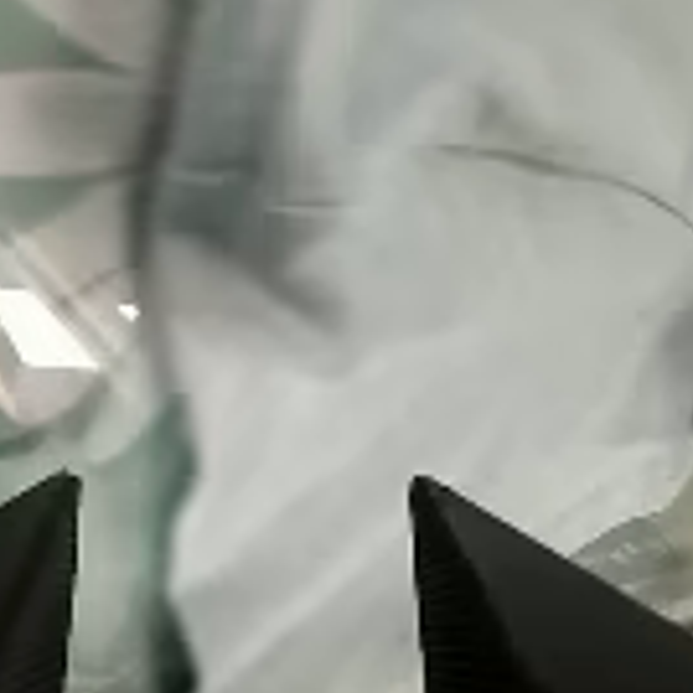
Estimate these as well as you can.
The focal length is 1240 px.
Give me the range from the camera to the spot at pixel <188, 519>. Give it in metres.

Around 0.218 metres.

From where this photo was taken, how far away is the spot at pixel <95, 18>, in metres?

Around 0.136 metres.

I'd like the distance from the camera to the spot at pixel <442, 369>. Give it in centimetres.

Around 24.7 centimetres.

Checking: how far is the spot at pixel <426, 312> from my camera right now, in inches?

Around 9.0 inches.

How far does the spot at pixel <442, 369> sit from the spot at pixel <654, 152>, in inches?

Around 2.3 inches.

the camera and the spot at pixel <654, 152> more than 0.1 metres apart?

Yes.

